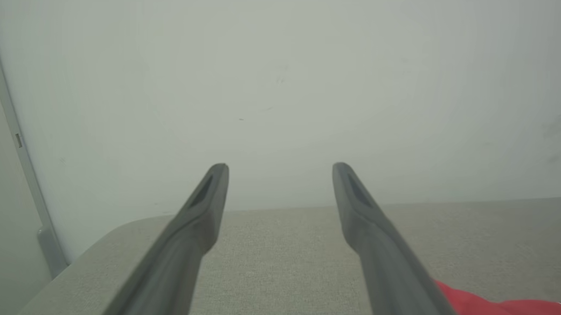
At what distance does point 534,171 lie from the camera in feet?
2.304

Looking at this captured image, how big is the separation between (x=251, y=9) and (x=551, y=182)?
3.135 ft

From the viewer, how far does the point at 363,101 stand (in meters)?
0.656

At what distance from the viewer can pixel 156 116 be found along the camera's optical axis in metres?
0.690

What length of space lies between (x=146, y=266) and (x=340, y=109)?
64.4 centimetres

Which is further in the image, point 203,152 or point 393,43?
point 203,152

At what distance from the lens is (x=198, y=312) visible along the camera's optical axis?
0.306 meters

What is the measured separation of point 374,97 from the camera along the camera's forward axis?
0.652 meters

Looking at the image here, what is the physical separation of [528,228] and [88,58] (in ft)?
3.228

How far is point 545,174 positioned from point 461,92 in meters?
0.376

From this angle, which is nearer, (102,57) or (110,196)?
(102,57)

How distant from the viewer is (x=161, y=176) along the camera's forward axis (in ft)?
2.438

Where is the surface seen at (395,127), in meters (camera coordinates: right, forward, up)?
(0.298, 0.674, 0.079)

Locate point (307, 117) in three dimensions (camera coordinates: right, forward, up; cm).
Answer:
(6.9, 67.3, 10.4)

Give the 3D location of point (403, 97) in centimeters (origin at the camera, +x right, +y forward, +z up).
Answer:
(31.0, 65.0, 15.1)

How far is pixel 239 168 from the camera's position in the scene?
2.375ft

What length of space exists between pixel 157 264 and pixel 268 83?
0.621 metres

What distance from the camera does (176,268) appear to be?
68 millimetres

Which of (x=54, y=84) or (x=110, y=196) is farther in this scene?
(x=110, y=196)

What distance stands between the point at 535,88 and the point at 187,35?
34.88 inches

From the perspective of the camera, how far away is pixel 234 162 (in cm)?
71.7
